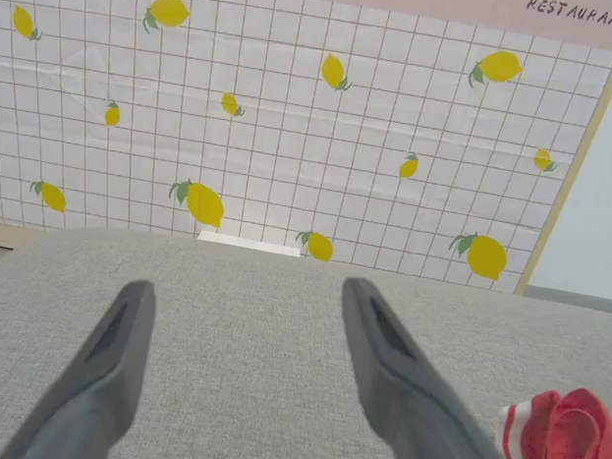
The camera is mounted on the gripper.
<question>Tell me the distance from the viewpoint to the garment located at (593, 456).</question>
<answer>That's 22.1 cm.</answer>
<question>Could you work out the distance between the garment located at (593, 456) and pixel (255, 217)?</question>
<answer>That's roughly 75.3 cm.</answer>
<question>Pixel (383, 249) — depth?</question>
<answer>The camera is 95.2 cm from pixel (383, 249).</answer>
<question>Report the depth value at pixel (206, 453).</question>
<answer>That's 24.2 cm.</answer>
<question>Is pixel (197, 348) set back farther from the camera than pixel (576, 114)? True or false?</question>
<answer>false</answer>
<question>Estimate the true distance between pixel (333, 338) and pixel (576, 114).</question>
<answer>About 69.8 cm apart.</answer>
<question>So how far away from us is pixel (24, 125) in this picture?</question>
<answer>85.9 cm.</answer>
